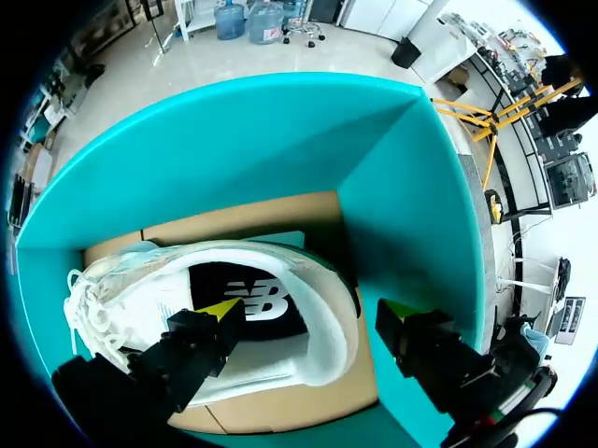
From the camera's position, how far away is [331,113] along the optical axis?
0.071m

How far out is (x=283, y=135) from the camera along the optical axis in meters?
0.081

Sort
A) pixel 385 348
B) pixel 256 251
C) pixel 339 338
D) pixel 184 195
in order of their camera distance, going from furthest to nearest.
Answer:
pixel 385 348 > pixel 184 195 > pixel 256 251 > pixel 339 338

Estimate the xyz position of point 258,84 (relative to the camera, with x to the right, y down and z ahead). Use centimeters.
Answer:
(-1.7, -4.6, 4.8)

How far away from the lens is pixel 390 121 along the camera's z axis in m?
0.082

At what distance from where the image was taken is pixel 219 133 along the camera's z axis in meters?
0.065

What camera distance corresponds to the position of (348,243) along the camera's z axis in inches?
7.38

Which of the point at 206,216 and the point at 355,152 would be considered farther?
the point at 206,216

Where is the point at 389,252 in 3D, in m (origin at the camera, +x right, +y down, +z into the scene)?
(0.052, 0.015, 0.125)

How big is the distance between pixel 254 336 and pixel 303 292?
0.275 feet

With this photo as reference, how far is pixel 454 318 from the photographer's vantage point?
0.236 feet

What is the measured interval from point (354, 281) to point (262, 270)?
0.101 metres

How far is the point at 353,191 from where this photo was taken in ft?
0.513

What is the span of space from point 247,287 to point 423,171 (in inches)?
4.89

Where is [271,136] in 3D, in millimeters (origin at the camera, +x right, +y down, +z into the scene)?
(-18, -41, 79)

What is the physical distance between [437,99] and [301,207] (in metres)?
2.024

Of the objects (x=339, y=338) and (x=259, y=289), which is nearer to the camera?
(x=339, y=338)

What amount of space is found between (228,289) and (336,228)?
0.112 metres

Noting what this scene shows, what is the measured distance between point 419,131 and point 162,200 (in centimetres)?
15.8

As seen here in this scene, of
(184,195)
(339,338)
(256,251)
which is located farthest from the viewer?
(184,195)

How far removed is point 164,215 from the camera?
133 mm

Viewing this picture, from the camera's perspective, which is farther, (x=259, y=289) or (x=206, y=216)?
(x=206, y=216)

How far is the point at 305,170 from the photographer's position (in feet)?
0.420
